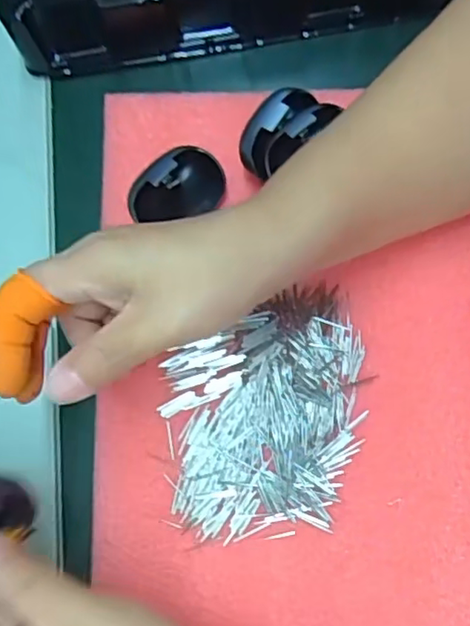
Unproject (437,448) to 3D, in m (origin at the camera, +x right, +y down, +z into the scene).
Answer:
(0.113, 0.076, 0.307)

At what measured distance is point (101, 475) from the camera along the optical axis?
0.33 metres

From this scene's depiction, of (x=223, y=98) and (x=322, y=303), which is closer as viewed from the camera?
(x=322, y=303)

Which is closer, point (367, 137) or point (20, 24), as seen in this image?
point (367, 137)

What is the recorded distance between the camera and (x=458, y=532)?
0.951 feet

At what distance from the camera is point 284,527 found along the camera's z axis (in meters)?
0.30

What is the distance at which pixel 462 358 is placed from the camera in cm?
31.9

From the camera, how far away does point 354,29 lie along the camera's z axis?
15.96 inches

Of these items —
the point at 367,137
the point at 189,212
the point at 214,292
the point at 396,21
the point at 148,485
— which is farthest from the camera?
the point at 396,21

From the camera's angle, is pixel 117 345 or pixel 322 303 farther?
pixel 322 303

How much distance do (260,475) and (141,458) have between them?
68mm

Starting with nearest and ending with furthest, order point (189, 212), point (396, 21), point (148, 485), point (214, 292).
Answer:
point (214, 292) → point (148, 485) → point (189, 212) → point (396, 21)

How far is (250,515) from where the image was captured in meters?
0.31

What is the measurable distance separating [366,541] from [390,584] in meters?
0.03

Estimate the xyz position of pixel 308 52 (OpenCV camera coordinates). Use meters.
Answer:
(0.052, -0.166, 0.413)

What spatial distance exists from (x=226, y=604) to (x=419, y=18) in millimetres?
380

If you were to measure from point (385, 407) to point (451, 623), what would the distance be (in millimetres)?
120

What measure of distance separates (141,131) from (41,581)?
26.4 cm

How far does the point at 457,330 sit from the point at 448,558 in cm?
12.6

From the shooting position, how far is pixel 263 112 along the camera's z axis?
13.94 inches

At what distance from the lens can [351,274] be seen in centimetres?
34.4

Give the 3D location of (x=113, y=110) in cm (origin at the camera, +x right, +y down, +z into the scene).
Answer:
(-6.9, -11.8, 39.3)

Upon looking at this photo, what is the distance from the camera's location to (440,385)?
12.46 inches
